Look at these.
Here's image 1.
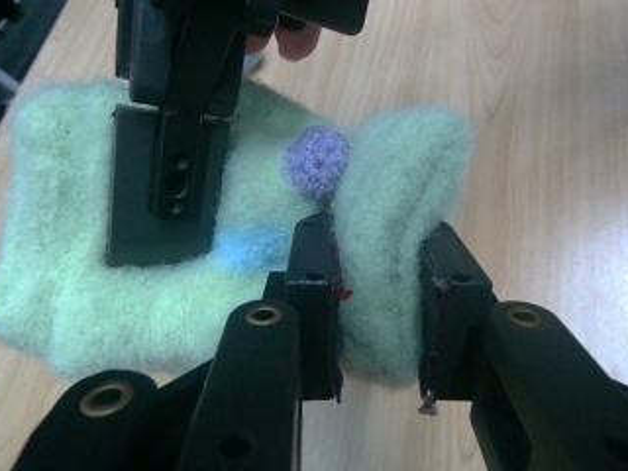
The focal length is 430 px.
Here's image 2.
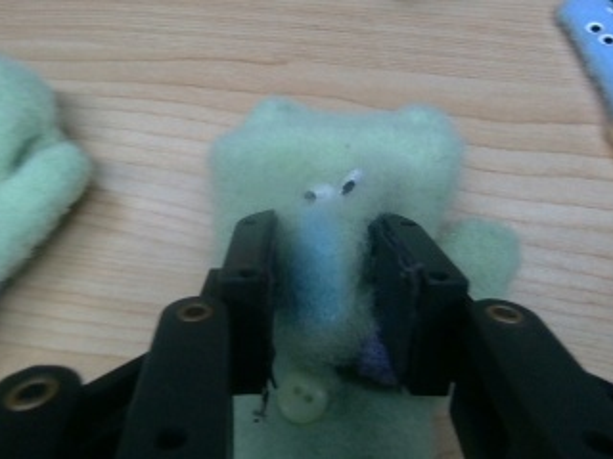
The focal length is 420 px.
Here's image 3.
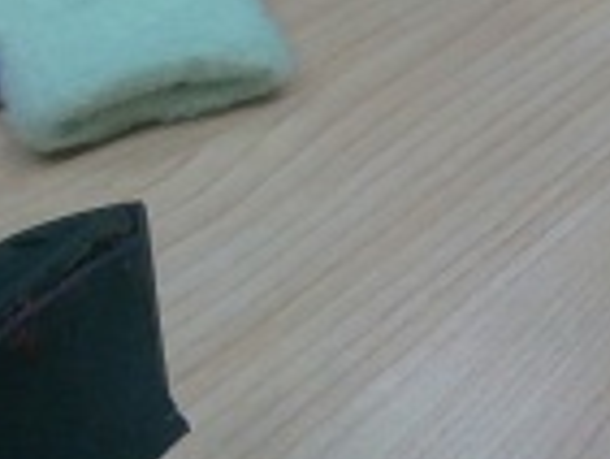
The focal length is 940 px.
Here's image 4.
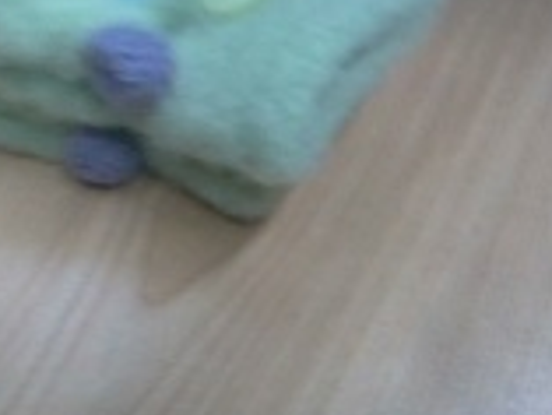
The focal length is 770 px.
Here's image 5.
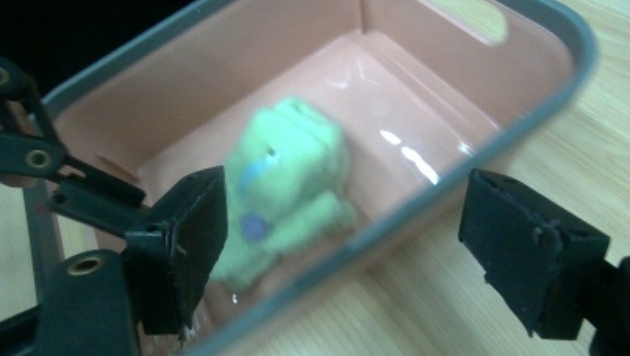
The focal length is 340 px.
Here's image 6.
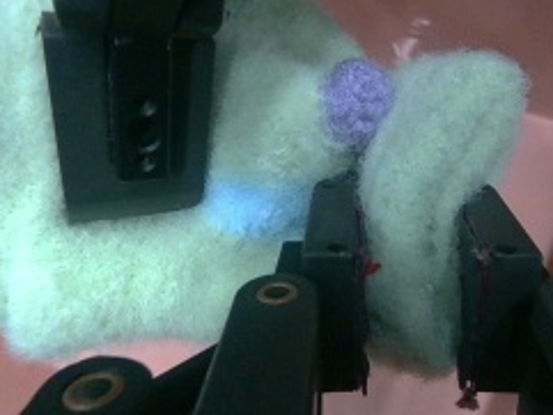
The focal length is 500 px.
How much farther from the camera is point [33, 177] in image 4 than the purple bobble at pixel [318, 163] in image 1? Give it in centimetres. 6.2 cm
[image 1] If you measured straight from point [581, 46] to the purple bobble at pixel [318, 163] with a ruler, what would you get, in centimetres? about 24.3 cm
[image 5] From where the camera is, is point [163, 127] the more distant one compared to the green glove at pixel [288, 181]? yes
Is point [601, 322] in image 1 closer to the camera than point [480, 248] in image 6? no
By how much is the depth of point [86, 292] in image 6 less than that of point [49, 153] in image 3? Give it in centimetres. 13.7 cm
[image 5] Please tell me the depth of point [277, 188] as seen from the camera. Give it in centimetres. about 18.9 cm
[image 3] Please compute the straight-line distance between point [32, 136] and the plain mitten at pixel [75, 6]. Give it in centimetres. about 3.9 cm
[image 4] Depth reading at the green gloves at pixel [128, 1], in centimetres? about 14.1 cm
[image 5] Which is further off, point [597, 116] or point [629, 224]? point [597, 116]
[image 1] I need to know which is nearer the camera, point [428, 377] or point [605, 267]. point [428, 377]
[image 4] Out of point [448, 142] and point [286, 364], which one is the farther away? point [448, 142]
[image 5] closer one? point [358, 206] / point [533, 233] point [533, 233]
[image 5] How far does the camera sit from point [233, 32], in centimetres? about 24.2 cm
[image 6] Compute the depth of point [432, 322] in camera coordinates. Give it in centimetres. about 8.1 cm
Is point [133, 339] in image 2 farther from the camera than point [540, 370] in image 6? yes
